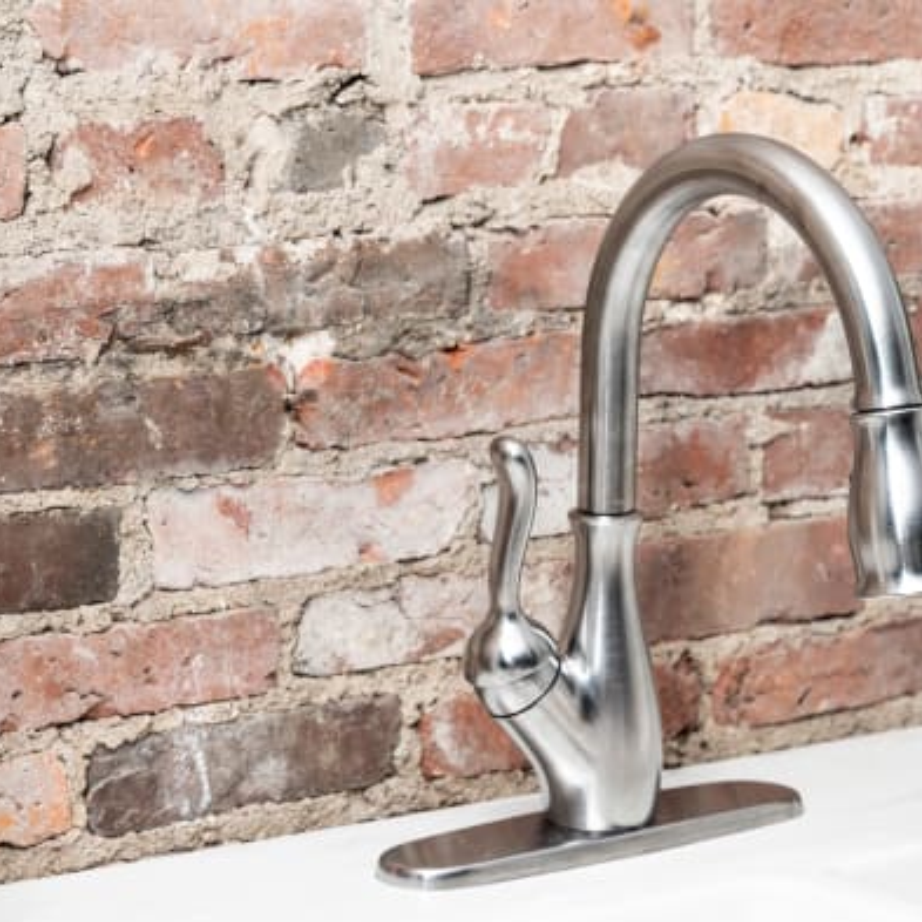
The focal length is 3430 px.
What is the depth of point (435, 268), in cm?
189.9
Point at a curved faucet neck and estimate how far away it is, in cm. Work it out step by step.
Position in the image: (639, 261)
Endpoints: (582, 388), (855, 209)
Apparent size = √((855 − 582)² + (388 − 209)²) = 326 px
Physical size ≈ 16.7 cm
Distance from the camera = focal length × physical size ÷ apparent size = 3430 × 16.7 ÷ 326 = 175.7 cm
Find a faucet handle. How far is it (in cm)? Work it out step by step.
Position in the image: (507, 625)
Endpoints: (507, 716), (512, 439)
Apparent size = √((512 − 507)² + (716 − 439)²) = 277 px
Physical size ≈ 14.6 cm
Distance from the camera = focal length × physical size ÷ apparent size = 3430 × 14.6 ÷ 277 = 180.8 cm
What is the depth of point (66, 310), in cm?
179.5
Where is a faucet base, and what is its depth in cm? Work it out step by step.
Position in the image: (580, 848)
Endpoints: (378, 876), (801, 801)
Apparent size = √((801 − 378)² + (876 − 801)²) = 430 px
Physical size ≈ 23.2 cm
Distance from the camera = focal length × physical size ÷ apparent size = 3430 × 23.2 ÷ 430 = 185.1 cm
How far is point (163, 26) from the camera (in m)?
1.801
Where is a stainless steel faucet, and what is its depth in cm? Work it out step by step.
Position in the image: (606, 634)
Endpoints: (514, 873), (831, 184)
Apparent size = √((831 − 514)² + (873 − 184)²) = 758 px
Physical size ≈ 40.0 cm
Distance from the camera = focal length × physical size ÷ apparent size = 3430 × 40.0 ÷ 758 = 181.0 cm
